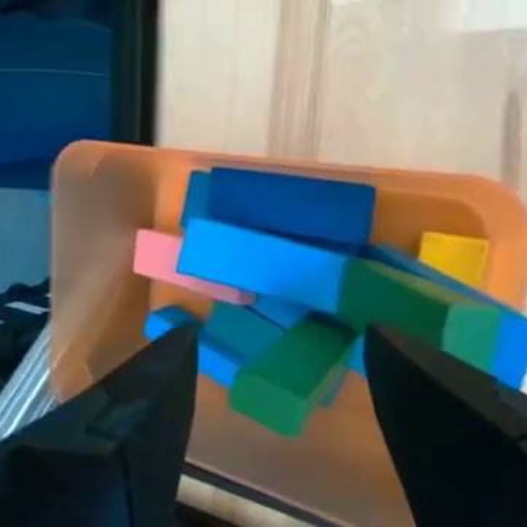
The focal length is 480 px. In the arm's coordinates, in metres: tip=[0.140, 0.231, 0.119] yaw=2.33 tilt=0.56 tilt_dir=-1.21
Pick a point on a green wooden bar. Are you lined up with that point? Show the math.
Green wooden bar: at (289, 375)
Spot straight below the gripper: (361, 296)
Error right in the image: about -0.016 m
Error up in the image: about -0.024 m
Image right, in the arm's axes = (cos(yaw), sin(yaw)) = (cos(2.33), sin(2.33)) = (-0.688, 0.725)
Image up, in the arm's axes = (-sin(yaw), cos(yaw)) = (-0.725, -0.688)
Move = error right * image right + error up * image up = -0.016 * (-0.688, 0.725) + (-0.024) * (-0.725, -0.688) = (0.028, 0.005) m
Goal = tip + move = (0.140, 0.231) + (0.028, 0.005) = (0.168, 0.236) m
Length of the move = sqrt(0.028^2 + 0.005^2) = 0.028 m
Lined up (within 0.02 m)? 0.028 >= 0.02, so no
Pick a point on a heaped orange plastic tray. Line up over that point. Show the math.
Heaped orange plastic tray: at (91, 192)
Spot straight below the gripper: (361, 296)
Error right in the image: about -0.126 m
Error up in the image: about 0.033 m
Image right, in the arm's axes = (cos(yaw), sin(yaw)) = (cos(2.33), sin(2.33)) = (-0.688, 0.725)
Image up, in the arm's axes = (-sin(yaw), cos(yaw)) = (-0.725, -0.688)
Move = error right * image right + error up * image up = -0.126 * (-0.688, 0.725) + 0.033 * (-0.725, -0.688) = (0.063, -0.114) m
Goal = tip + move = (0.140, 0.231) + (0.063, -0.114) = (0.203, 0.117) m
Length of the move = sqrt(0.063^2 + (-0.114)^2) = 0.130 m
Lined up before moving (within 0.02 m)? 0.130 >= 0.02, so no
